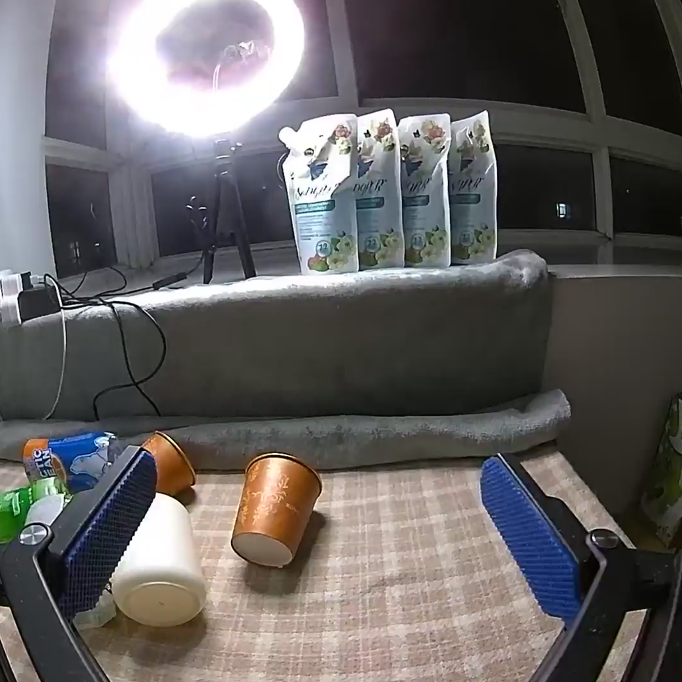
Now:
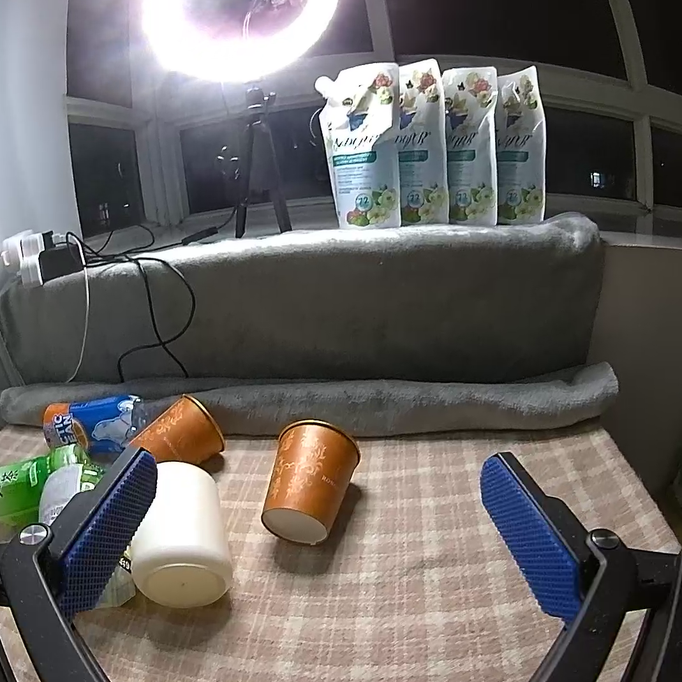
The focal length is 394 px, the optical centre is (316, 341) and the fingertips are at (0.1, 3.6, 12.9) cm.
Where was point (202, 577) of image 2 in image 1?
[179, 595]
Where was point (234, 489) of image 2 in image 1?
[205, 520]
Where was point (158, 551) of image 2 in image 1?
[138, 571]
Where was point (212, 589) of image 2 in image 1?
[188, 608]
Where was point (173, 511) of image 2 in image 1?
[151, 534]
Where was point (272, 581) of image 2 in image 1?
[244, 601]
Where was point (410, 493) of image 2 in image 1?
[371, 519]
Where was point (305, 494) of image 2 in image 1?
[270, 520]
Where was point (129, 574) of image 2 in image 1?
[111, 595]
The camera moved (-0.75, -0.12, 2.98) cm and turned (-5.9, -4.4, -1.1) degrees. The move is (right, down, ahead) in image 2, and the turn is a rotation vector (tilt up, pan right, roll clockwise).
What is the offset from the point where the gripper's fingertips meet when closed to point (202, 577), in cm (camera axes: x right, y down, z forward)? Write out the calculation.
Match in image 1: (179, 595)
Lens distortion: too large to triangulate
Estimated depth: about 21.6 cm
Right of the camera: about -7.5 cm
Down from the camera: about 15.4 cm
From the fingertips = (right, down, depth) - fingertips = (-7.5, 15.4, 21.6) - (0.1, 3.6, 12.9) = (-7.6, 11.8, 8.7) cm
Would the fingertips close on that exact spot? no
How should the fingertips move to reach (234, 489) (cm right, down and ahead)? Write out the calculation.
Match in image 1: (205, 520)
Lens distortion: too large to triangulate
Estimated depth: about 35.7 cm
Right of the camera: about -8.0 cm
Down from the camera: about 14.4 cm
From the fingertips = (right, down, depth) - fingertips = (-8.0, 14.4, 35.7) - (0.1, 3.6, 12.9) = (-8.1, 10.8, 22.8) cm
Would the fingertips close on that exact spot? no
